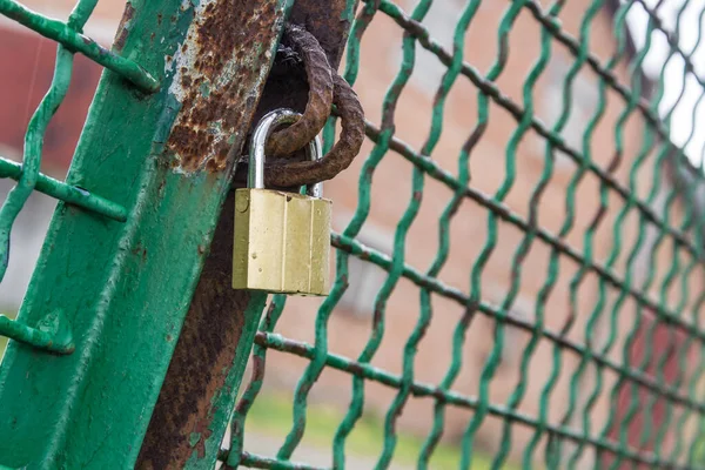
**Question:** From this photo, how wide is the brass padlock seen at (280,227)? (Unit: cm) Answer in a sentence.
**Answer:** I'd put it at 3.6 cm.

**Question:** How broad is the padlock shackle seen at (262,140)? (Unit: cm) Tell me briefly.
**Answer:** 2.8 cm wide.

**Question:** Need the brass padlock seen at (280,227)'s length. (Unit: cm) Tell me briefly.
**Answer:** About 6.9 cm, I think.

